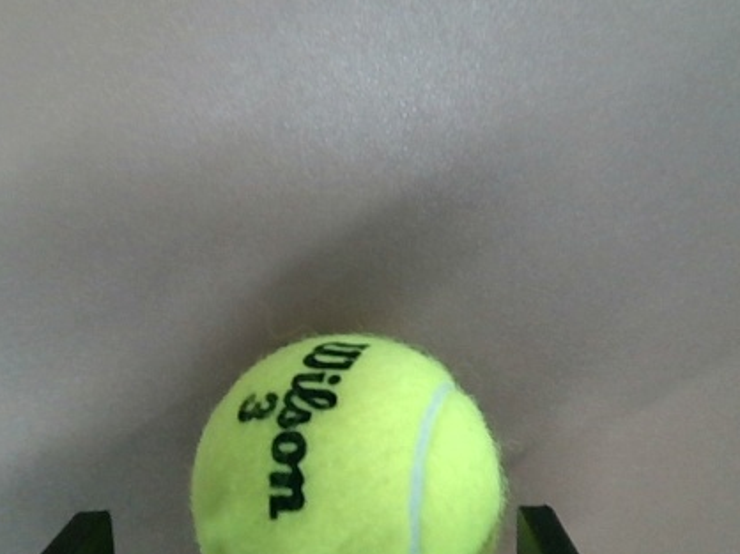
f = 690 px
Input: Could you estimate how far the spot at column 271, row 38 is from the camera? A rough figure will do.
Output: Roughly 17 centimeters.
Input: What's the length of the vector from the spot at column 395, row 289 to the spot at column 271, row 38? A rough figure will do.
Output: Roughly 7 centimeters.
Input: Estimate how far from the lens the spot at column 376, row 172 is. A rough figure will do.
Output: Roughly 17 centimeters.
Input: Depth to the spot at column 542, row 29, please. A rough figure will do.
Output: Roughly 17 centimeters.
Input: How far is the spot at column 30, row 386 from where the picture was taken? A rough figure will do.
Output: Roughly 17 centimeters.
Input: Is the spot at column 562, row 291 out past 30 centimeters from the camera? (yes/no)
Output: No.
